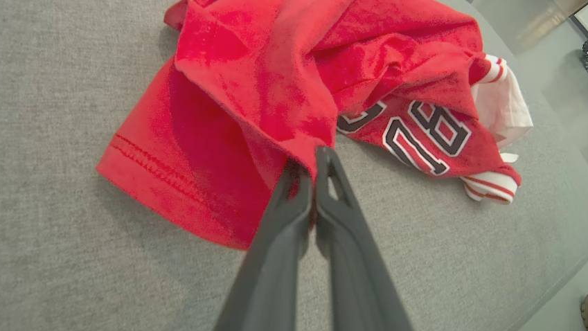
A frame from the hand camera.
the garment at (274, 52) camera range ... 6.1 in
the spot at pixel (450, 186) camera distance ... 11.4 in
the spot at pixel (104, 232) range from camera ... 5.9 in
deeper of the spot at pixel (477, 244) and the spot at pixel (190, 222) ... the spot at pixel (477, 244)
the spot at pixel (12, 6) vs the spot at pixel (396, 270) closest ... the spot at pixel (12, 6)
